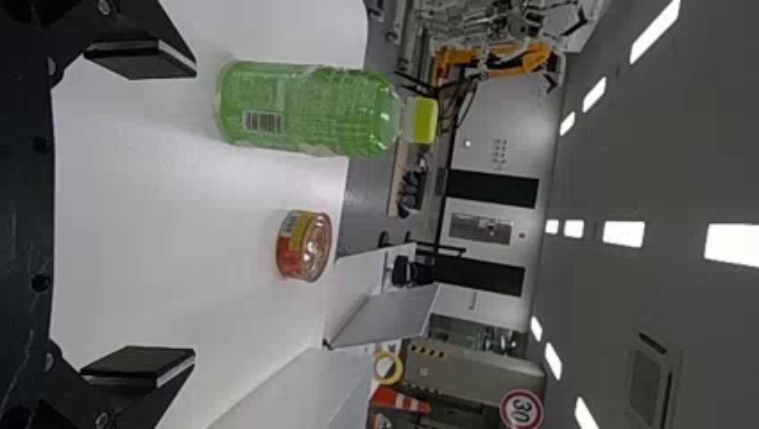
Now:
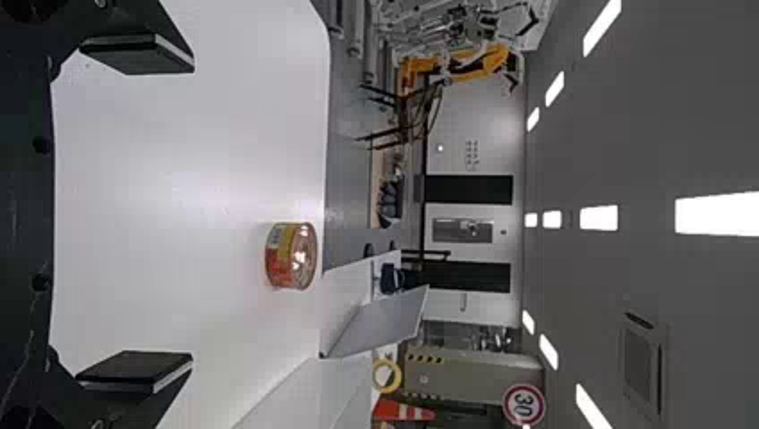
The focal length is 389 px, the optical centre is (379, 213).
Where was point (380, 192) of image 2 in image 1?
[402, 181]
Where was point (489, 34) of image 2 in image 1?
[533, 31]
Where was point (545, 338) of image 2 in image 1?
[551, 347]
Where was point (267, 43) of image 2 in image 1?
[302, 21]
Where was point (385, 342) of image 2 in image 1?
[391, 337]
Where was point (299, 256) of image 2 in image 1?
[312, 247]
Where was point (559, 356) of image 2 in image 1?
[563, 367]
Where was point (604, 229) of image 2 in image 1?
[627, 245]
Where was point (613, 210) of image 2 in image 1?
[639, 226]
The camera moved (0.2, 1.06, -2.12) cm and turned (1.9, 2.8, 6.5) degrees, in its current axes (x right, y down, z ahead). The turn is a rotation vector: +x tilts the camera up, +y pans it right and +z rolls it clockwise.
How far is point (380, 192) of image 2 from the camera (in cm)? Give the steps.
Same point in image 1: (402, 181)
Lens distortion: small
Without the rotation = (402, 181) rotated by (-1.9, -2.8, -6.5) degrees = (380, 193)
Shift in y = 193 - 192 = 1 px, too small to triangulate
Depth by eye ~ 504.2 cm
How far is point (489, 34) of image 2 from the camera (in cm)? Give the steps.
Same point in image 1: (533, 31)
Lens distortion: small
Without the rotation = (533, 31) rotated by (-1.9, -2.8, -6.5) degrees = (489, 35)
Shift in y = 35 - 34 = 1 px, too small to triangulate
Depth by eye ~ 358.7 cm
